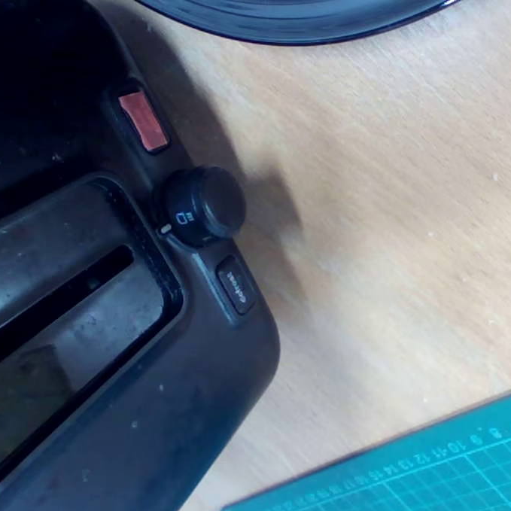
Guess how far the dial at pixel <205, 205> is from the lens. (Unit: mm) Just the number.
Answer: 248
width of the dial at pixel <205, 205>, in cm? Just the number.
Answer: 3.7
